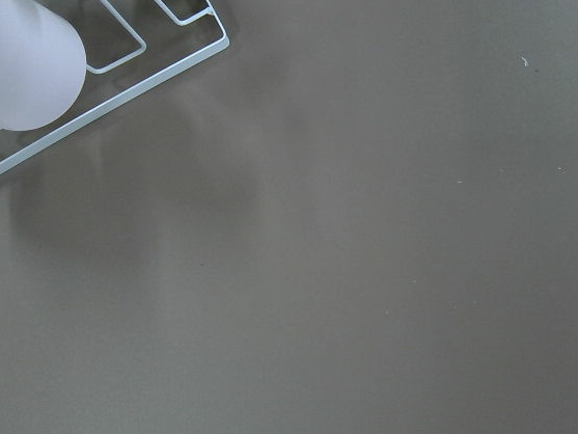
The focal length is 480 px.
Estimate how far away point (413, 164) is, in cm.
36.2
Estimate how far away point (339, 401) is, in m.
0.348
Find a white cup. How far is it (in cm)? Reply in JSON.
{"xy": [33, 49], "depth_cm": 25.2}
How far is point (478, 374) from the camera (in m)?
0.348
